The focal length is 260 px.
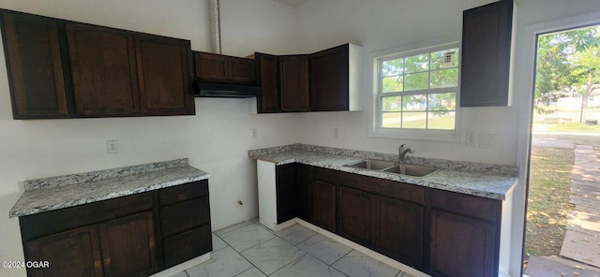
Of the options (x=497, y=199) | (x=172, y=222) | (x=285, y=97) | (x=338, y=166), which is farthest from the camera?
(x=285, y=97)

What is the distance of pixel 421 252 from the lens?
216cm

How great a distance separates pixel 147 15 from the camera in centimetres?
253

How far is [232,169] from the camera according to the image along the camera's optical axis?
10.8ft

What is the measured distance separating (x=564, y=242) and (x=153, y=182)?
3.50m

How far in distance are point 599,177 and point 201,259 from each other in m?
3.38

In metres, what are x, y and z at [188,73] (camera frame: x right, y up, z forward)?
(-1.08, 0.64, 2.50)

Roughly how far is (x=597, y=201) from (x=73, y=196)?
12.9 feet

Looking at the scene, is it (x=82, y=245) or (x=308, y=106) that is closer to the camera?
(x=82, y=245)

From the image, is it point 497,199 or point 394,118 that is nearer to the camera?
point 497,199

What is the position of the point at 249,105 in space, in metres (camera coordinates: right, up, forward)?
(-0.64, 0.43, 3.27)

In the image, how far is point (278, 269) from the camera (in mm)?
2406

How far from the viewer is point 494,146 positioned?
7.14 ft

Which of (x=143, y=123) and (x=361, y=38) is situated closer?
(x=143, y=123)

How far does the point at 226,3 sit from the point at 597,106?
3.55 metres

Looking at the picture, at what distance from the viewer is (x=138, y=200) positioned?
2070mm

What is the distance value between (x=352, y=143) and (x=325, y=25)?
5.28 ft

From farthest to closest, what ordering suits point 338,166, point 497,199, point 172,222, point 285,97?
point 285,97 > point 338,166 > point 172,222 > point 497,199

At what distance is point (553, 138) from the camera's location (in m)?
2.04

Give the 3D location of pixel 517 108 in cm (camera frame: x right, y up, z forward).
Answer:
(173, 24, 204)

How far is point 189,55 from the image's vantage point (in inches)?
98.0

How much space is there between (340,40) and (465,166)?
2025mm

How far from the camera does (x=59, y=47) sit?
1.89 meters
